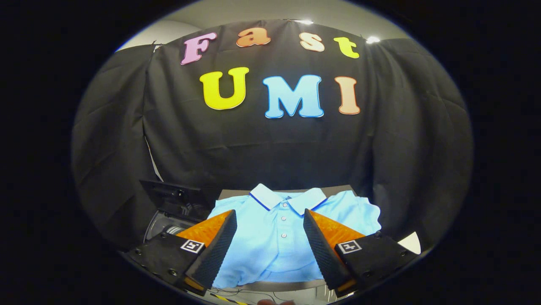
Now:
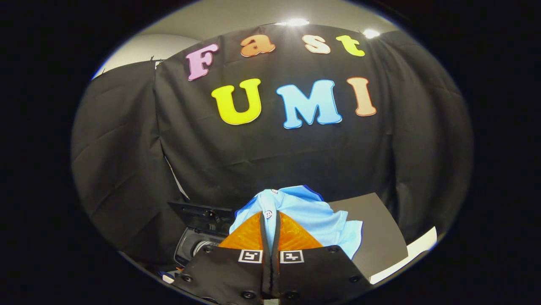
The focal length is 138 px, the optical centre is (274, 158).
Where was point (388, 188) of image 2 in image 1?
[365, 188]
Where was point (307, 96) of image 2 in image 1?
[293, 89]
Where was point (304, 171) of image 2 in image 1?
[281, 163]
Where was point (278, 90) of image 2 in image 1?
[264, 80]
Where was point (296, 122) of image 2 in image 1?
[278, 112]
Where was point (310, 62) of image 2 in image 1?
[301, 57]
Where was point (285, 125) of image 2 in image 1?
[267, 114]
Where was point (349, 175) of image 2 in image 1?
[325, 171]
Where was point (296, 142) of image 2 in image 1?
[275, 132]
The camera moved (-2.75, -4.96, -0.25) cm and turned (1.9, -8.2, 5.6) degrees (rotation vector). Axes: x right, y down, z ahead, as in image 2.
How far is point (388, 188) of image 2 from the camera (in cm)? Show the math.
Same point in image 1: (365, 188)
Lens distortion: too large to triangulate
Estimated depth ≈ 78.8 cm
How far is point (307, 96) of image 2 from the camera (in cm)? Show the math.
Same point in image 1: (293, 89)
Lens distortion: too large to triangulate
Estimated depth ≈ 74.1 cm
